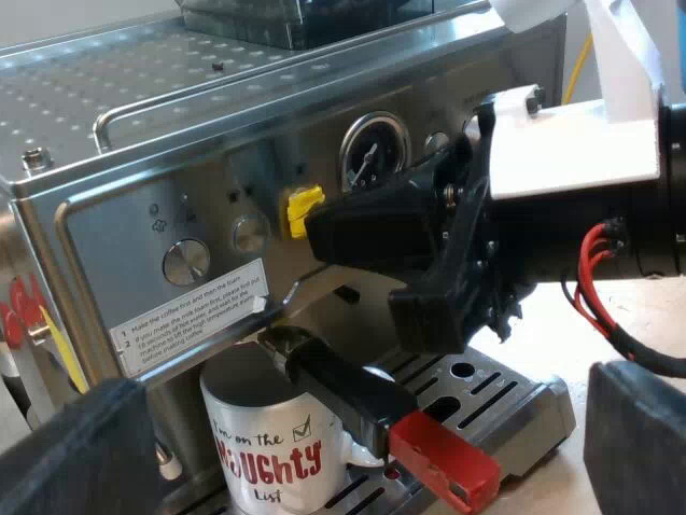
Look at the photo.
| measured depth of the white ceramic mug at 263,451 | 380 mm |
| the point at 35,178 camera distance | 213 mm |
| 3D distance between the metal holder at 333,371 and the white ceramic mug at 263,451 | 101 mm |
| lens-to-brushed-steel espresso machine at 215,150 distance | 252 mm |
| closest to lens, the point at 56,390 or the metal holder at 333,371 | the metal holder at 333,371 |
| sensor-to-point at 266,69 distance | 279 mm |
| d(the brushed-steel espresso machine at 215,150, the point at 35,178) | 65 mm |
